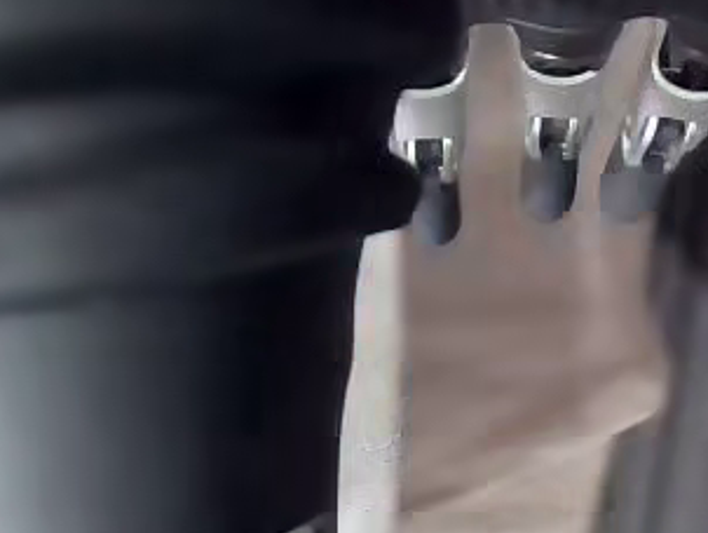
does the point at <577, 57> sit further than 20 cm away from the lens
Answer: No
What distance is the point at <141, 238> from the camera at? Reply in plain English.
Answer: The camera is 5.2 cm from the point at <141, 238>.
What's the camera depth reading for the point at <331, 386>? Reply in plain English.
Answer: 6.7 cm, roughly.
